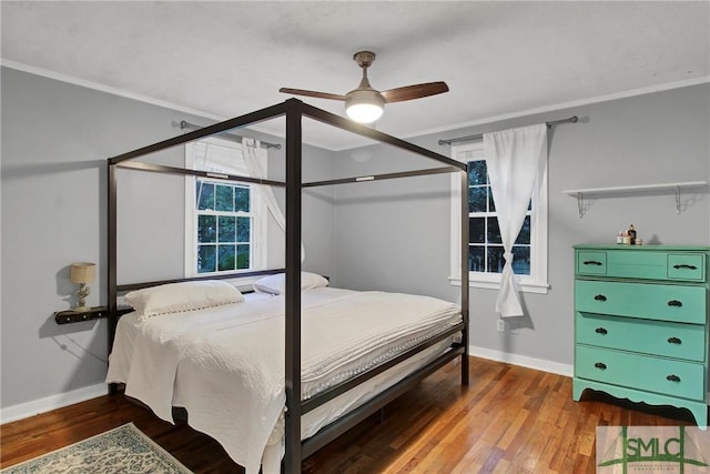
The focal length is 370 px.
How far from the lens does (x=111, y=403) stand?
2844 mm

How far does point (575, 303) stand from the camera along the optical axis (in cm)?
294

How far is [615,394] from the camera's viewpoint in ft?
9.00

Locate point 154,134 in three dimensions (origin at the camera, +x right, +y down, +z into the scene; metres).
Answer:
(-1.75, -0.89, 3.25)

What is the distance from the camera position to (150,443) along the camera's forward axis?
2.27 meters

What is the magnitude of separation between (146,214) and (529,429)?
3380 mm

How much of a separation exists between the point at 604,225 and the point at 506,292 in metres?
1.01

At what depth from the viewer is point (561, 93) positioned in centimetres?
314

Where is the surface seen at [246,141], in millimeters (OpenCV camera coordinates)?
(-1143, -1008, 3934)

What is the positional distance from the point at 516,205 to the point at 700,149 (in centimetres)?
137

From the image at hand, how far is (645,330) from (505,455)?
1429 mm

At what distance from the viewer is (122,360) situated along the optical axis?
2.74m

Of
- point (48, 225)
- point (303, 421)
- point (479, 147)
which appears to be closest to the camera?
point (303, 421)

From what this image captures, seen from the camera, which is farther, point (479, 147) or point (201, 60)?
point (479, 147)

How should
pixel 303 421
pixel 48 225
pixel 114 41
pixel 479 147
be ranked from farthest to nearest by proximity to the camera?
pixel 479 147 → pixel 48 225 → pixel 114 41 → pixel 303 421

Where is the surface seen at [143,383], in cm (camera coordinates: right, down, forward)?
(-132, 92, 233)

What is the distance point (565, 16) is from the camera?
79.2 inches

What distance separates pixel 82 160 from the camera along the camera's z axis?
2861 millimetres

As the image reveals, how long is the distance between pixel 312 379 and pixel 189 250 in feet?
7.45

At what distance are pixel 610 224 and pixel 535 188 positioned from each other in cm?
70

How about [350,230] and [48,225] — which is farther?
[350,230]

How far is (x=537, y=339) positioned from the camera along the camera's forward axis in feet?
11.7

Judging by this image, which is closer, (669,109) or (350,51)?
(350,51)
